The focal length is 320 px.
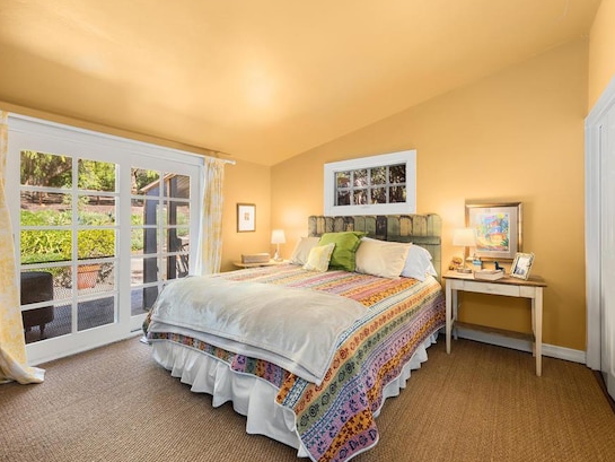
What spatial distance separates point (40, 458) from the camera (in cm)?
167

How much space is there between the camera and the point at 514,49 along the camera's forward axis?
2796 millimetres

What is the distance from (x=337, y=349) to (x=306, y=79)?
2343 millimetres

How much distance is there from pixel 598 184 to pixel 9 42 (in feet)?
14.2

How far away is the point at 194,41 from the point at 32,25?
92 cm

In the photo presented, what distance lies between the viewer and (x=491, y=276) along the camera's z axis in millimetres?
2697

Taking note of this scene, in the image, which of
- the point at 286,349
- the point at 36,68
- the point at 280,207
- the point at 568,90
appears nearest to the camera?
the point at 286,349

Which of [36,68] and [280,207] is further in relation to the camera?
[280,207]

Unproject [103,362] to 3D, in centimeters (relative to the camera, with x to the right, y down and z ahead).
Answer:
(-177, 113, 276)

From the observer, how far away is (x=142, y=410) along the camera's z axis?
2063 mm

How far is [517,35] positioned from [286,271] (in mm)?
2905

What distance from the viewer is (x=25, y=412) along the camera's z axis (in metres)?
2.04

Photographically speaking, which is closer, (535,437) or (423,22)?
(535,437)

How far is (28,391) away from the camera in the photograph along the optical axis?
2.30 meters

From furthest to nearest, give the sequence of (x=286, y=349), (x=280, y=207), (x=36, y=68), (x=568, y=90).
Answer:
1. (x=280, y=207)
2. (x=568, y=90)
3. (x=36, y=68)
4. (x=286, y=349)

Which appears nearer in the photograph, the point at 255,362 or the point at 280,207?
the point at 255,362

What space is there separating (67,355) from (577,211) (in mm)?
4708

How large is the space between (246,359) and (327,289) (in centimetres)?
80

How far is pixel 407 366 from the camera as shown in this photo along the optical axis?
2438mm

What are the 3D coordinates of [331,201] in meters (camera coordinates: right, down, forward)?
(0.32, -0.40, 4.29)

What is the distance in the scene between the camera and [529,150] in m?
2.95

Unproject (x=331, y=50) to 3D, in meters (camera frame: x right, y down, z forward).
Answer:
(0.19, -1.43, 2.50)

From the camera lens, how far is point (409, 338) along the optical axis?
2419mm
